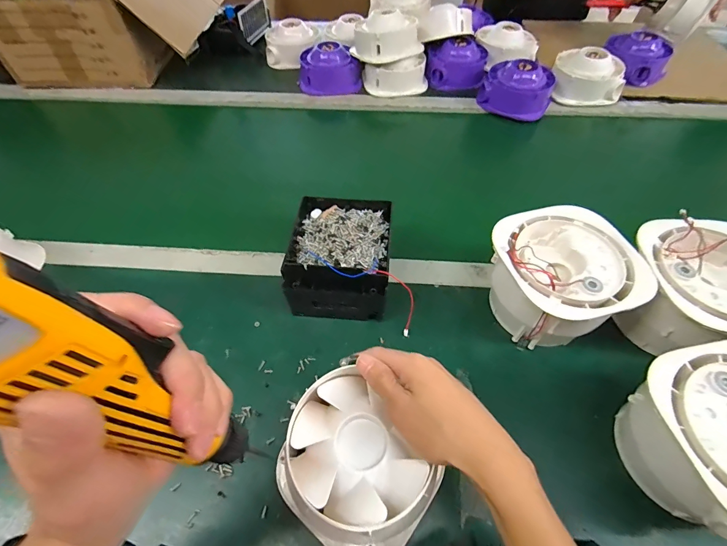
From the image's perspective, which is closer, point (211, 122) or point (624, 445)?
point (624, 445)

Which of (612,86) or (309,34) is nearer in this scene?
(612,86)

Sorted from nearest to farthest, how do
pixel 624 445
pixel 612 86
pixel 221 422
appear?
pixel 221 422 < pixel 624 445 < pixel 612 86

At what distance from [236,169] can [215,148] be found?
0.067 m

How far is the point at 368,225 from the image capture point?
439 millimetres

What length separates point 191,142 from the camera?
0.847 m

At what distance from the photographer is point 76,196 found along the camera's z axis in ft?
3.387

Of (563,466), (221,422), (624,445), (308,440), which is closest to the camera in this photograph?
(221,422)

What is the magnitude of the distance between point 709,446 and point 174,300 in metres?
0.532

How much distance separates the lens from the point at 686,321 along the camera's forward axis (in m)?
0.347

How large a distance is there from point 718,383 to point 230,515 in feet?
1.418

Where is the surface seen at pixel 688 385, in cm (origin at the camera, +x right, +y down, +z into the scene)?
(26.9, 9.3, 29.2)

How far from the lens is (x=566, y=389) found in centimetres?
38.7

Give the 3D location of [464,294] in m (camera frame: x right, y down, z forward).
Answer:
(0.131, 0.027, 0.457)

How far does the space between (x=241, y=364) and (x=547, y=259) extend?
368 millimetres

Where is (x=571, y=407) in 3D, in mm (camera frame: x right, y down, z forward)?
(224, 144, 380)

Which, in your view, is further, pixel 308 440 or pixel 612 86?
pixel 612 86

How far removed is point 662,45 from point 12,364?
1124 mm

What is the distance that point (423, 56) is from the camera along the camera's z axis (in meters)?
0.757

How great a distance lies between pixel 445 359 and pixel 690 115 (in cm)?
76.6

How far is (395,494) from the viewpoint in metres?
0.268

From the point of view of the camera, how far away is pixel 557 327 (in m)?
0.363

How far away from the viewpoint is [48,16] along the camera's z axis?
2.182ft
